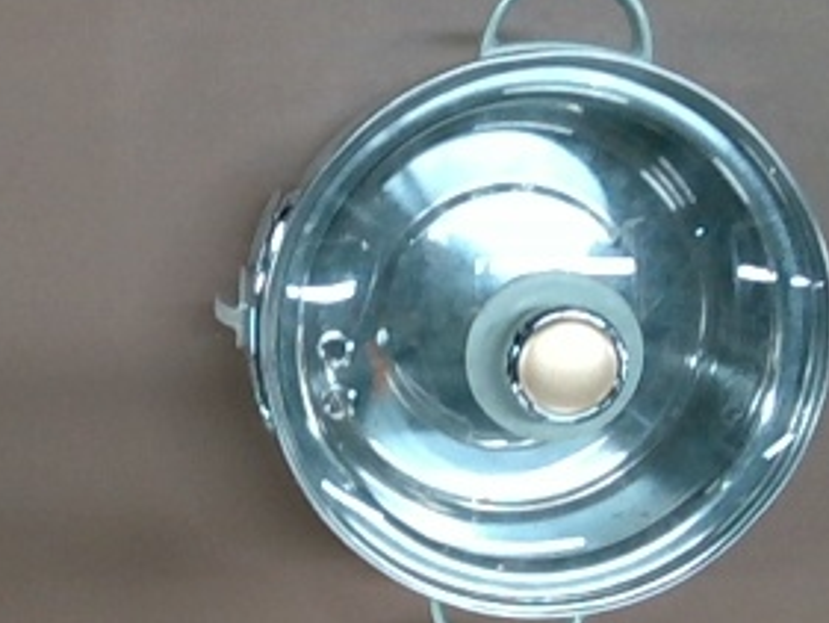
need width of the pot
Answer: 23.9 centimeters
